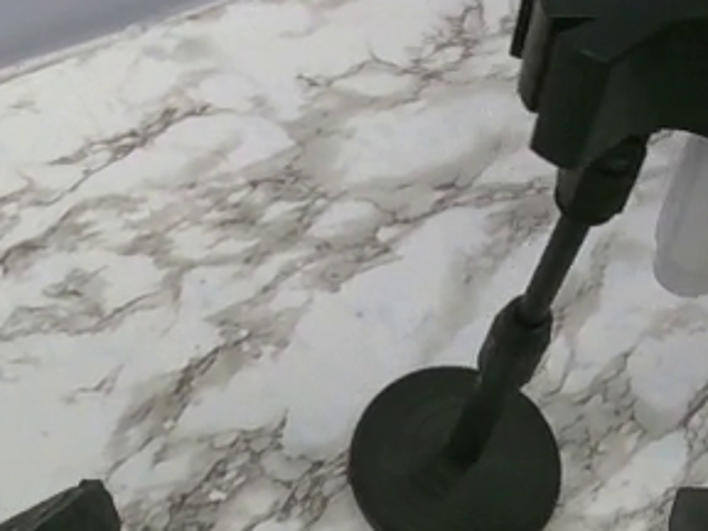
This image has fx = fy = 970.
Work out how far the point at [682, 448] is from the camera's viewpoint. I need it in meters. I'd say 0.507 m.
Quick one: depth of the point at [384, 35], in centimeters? The point at [384, 35] sits about 67.1 cm away.
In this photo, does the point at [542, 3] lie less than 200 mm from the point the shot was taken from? No
